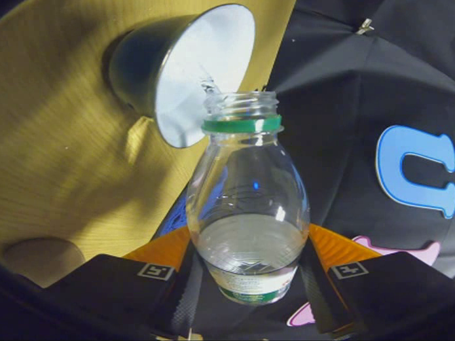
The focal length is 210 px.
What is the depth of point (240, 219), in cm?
8.4
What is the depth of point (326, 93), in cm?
59.1
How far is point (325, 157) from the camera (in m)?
0.482
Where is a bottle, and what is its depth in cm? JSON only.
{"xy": [247, 208], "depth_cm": 8.4}
